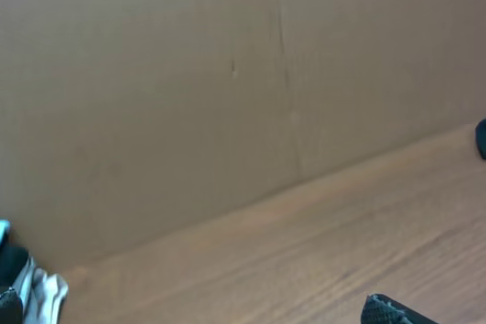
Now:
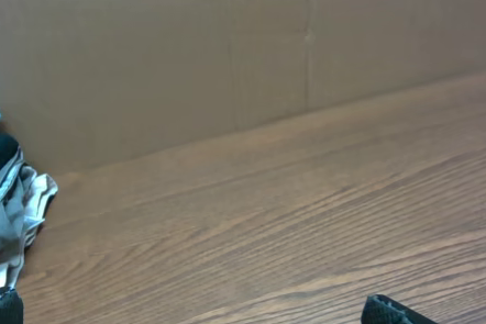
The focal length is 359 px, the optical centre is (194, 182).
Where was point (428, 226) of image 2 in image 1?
[431, 316]
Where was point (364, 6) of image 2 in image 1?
[341, 84]
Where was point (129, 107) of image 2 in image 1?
[131, 200]
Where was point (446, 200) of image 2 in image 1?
[445, 283]
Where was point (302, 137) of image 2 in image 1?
[299, 214]
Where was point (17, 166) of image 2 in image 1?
[28, 277]
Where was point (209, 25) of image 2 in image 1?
[200, 120]
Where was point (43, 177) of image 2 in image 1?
[53, 278]
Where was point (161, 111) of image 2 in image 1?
[161, 200]
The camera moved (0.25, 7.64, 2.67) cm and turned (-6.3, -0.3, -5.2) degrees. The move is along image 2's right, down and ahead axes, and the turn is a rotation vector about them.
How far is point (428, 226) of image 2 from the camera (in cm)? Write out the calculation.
Same point in image 1: (431, 316)
Lens distortion: small
Without the rotation = (431, 316) rotated by (6.3, 0.3, 5.2) degrees = (414, 293)
Shift in y = 293 - 226 = 67 px
Pixels from centre = 293 - 182 = 111 px
Depth = (focal length × move down - pixels from centre × move ahead) / shift = (359 × 7.64 - 111 × 2.67) / 67 = (2742.76 - 296.37) / 67 = 2446.39 / 67 = 36.5 cm
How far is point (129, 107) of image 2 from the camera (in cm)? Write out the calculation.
Same point in image 1: (131, 200)
Lens distortion: small
Without the rotation = (131, 200) rotated by (6.3, 0.3, 5.2) degrees = (133, 155)
Shift in y = 155 - 107 = 48 px
Pixels from centre = 155 - 182 = -27 px
Depth = (focal length × move down - pixels from centre × move ahead) / shift = (359 × 7.64 - (-27) × 2.67) / 48 = (2742.76 - (-72.09)) / 48 = 2814.85 / 48 = 58.6 cm
